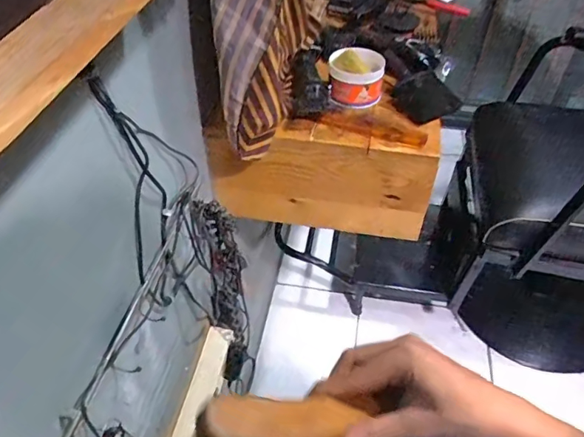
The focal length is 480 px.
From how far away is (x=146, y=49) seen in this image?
1.688ft

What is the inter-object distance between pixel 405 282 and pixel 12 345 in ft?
4.066

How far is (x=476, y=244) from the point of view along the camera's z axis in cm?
139.6

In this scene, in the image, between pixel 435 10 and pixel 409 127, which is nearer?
pixel 409 127

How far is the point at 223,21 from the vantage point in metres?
0.537

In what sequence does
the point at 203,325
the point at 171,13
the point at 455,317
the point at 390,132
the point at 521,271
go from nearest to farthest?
the point at 171,13 < the point at 390,132 < the point at 203,325 < the point at 521,271 < the point at 455,317

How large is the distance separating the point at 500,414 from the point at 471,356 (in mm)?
1277

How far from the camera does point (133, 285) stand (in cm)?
55.4

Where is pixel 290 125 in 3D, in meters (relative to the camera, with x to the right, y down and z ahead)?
(-0.003, -0.137, 0.702)

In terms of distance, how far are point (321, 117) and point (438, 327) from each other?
1.017 meters

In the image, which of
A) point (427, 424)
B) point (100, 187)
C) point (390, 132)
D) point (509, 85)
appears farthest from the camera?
point (509, 85)

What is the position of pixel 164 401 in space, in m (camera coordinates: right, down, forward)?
(-0.185, 0.266, 0.693)

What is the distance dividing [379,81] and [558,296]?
1022 mm

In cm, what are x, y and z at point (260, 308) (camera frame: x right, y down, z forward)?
(-9.3, 26.5, 141.2)

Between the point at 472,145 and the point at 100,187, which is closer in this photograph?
the point at 100,187

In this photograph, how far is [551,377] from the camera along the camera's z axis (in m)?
1.405

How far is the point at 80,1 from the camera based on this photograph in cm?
26.3

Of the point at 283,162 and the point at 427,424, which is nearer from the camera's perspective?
the point at 427,424

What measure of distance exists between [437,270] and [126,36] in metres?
1.184

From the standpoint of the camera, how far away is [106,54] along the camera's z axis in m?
0.428

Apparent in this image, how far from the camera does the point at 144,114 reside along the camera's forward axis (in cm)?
52.3

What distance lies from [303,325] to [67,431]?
3.555ft

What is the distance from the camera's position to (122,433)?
520 mm
